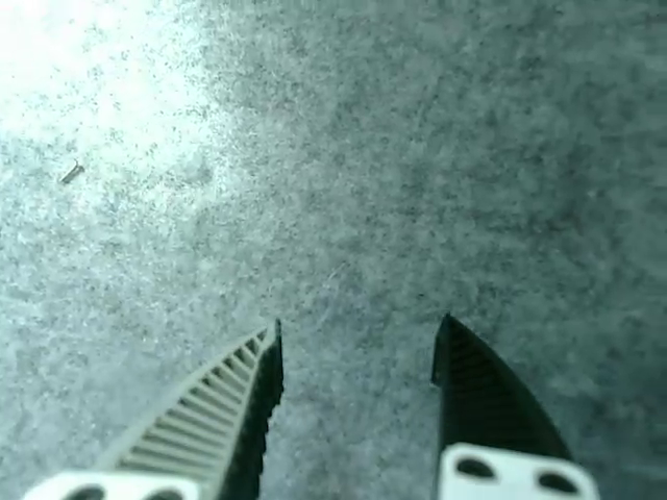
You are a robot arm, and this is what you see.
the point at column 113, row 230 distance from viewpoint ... 14.4 centimeters
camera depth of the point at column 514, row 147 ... 13.0 centimeters
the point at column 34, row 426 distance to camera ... 14.4 centimeters
